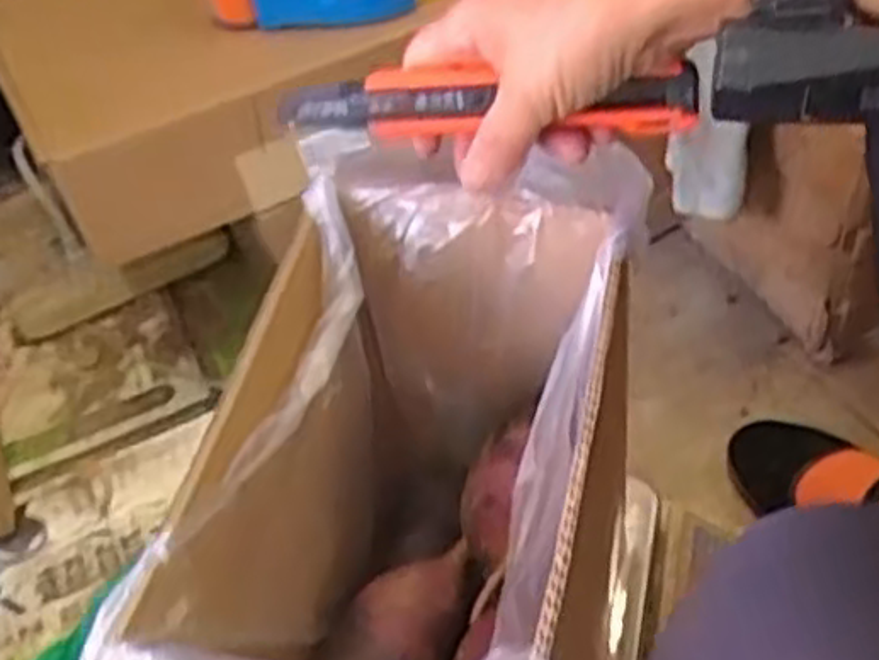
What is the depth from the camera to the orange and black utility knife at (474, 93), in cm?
46.5
